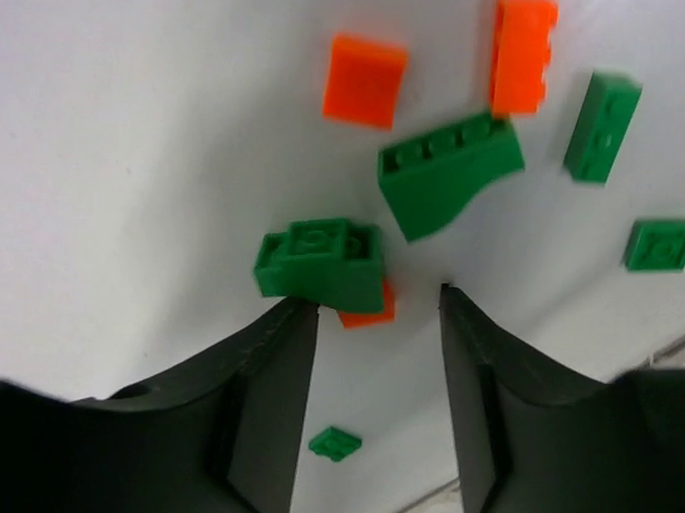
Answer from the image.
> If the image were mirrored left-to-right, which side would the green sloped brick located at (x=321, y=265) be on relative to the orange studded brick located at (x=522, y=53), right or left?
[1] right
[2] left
1
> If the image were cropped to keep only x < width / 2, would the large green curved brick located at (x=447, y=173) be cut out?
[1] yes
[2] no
1
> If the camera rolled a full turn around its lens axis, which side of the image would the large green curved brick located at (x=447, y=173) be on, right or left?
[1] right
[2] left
1
